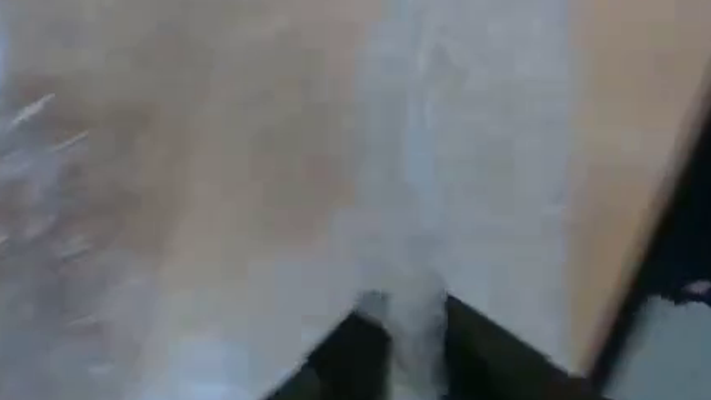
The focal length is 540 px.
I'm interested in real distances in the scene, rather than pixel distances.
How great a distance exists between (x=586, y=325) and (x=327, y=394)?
0.143 m

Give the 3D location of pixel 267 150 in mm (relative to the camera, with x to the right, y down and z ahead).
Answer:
(-20, -11, 123)

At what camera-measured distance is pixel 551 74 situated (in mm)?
148

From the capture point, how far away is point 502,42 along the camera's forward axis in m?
0.139

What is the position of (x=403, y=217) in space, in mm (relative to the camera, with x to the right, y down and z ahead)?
(13, 5, 142)

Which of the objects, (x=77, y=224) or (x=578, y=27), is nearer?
(x=77, y=224)

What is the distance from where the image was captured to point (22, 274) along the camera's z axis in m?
0.111

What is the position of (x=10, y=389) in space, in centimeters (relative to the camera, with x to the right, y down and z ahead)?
(-7.5, 4.1, 11.6)

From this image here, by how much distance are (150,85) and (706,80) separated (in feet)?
0.551

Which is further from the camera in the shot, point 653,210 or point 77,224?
point 653,210

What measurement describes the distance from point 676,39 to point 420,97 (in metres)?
0.091

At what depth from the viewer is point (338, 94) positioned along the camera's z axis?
0.414ft

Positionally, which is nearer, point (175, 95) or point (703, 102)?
point (175, 95)

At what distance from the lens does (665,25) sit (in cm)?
16.2

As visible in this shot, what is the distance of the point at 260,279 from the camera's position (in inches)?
5.17

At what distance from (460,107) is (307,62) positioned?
0.140ft

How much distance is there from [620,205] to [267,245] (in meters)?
0.115

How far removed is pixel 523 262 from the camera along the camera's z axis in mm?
162

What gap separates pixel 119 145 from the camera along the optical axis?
0.364 ft

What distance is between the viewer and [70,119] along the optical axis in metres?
0.106

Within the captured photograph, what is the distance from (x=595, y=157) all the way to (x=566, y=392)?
0.115m
